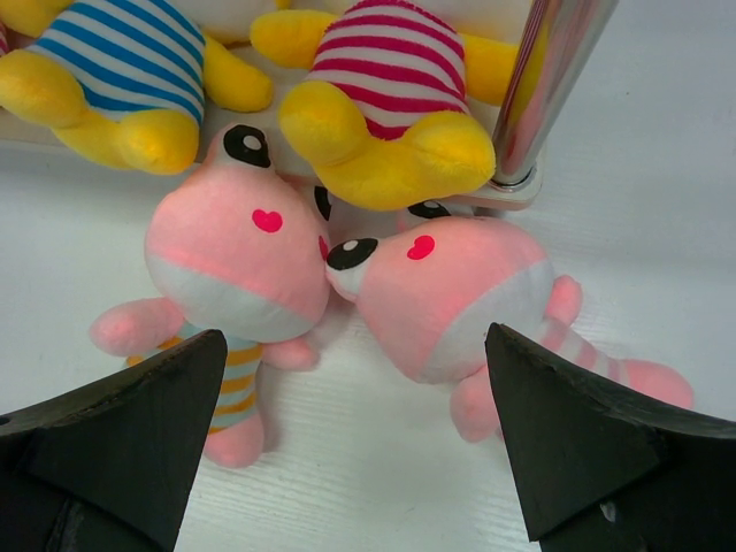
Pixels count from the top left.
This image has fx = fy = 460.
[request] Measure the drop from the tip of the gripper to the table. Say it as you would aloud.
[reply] One hundred sixty millimetres
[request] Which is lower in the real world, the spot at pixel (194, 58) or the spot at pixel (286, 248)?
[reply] The spot at pixel (286, 248)
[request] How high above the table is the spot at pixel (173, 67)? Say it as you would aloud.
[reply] One hundred eighteen millimetres
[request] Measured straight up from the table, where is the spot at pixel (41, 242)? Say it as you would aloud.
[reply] Zero millimetres
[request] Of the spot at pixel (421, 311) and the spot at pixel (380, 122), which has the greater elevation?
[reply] The spot at pixel (380, 122)
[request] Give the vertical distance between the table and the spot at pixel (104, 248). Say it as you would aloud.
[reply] Zero millimetres
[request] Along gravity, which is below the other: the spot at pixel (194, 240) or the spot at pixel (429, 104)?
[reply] The spot at pixel (194, 240)
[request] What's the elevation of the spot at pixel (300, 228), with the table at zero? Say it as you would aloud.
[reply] Eighty millimetres
